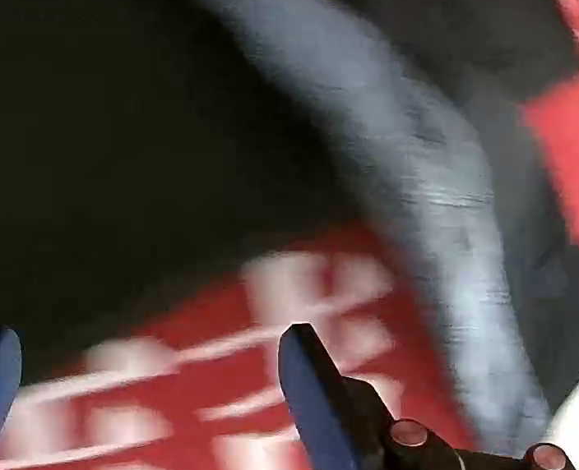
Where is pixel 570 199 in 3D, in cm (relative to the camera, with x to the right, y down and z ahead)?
(21.4, -2.2, 33.9)

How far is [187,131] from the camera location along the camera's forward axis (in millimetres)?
180

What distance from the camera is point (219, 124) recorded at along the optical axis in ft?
0.617

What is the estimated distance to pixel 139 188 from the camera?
0.168 metres

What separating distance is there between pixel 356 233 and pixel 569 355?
0.226 metres

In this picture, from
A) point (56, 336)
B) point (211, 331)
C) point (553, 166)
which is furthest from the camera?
point (553, 166)

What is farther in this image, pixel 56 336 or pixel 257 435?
pixel 257 435

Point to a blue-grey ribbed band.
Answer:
[416, 150]

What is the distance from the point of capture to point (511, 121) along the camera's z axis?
303 mm

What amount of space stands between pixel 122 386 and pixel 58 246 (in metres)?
0.053

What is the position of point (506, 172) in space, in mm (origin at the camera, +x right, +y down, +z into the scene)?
(135, -35, 290)

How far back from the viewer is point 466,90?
28.1 centimetres

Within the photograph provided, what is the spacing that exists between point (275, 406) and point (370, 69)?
139 mm

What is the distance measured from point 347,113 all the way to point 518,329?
0.177 metres

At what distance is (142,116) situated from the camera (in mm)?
172

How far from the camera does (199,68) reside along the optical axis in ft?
0.611

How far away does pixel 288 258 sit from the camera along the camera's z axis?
0.657ft

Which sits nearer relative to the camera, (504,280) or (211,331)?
(211,331)
